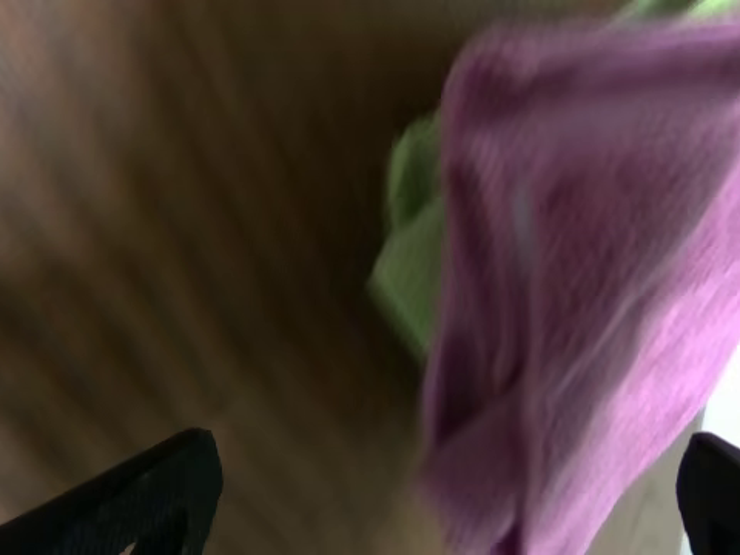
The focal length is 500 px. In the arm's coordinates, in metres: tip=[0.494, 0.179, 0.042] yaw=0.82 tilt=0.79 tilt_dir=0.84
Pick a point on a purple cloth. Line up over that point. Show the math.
Purple cloth: at (645, 139)
Going straight down, the gripper lands at: (302, 350)
Offset right in the image ≈ 0.053 m
Offset up in the image ≈ 0.053 m
Image right, in the arm's axes = (cos(yaw), sin(yaw)) = (cos(0.82), sin(0.82)) = (0.682, 0.731)
Image up, in the arm's axes = (-sin(yaw), cos(yaw)) = (-0.731, 0.682)
Move = offset right × image right + offset up × image up = 0.053 × (0.682, 0.731) + 0.053 × (-0.731, 0.682) = (-0.003, 0.075) m
Target = tip + move = (0.494, 0.179) + (-0.003, 0.075) = (0.491, 0.254) m
Length of the move = √((-0.003)² + 0.075²) = 0.075 m
Lined up before moving (within 0.02 m)? 0.075 ≥ 0.02, so no
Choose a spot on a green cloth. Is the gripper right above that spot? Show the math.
Green cloth: at (404, 282)
Going straight down, the gripper lands at: (302, 350)
Offset right in the image ≈ 0.020 m
Offset up in the image ≈ 0.018 m
Image right, in the arm's axes = (cos(yaw), sin(yaw)) = (cos(0.82), sin(0.82)) = (0.682, 0.731)
Image up, in the arm's axes = (-sin(yaw), cos(yaw)) = (-0.731, 0.682)
Move = offset right × image right + offset up × image up = 0.020 × (0.682, 0.731) + 0.018 × (-0.731, 0.682) = (0.000, 0.027) m
Target = tip + move = (0.494, 0.179) + (0.000, 0.027) = (0.494, 0.206) m
Length of the move = √(0.000² + 0.027²) = 0.027 m
Lined up (within 0.02 m)? 0.027 ≥ 0.02, so no
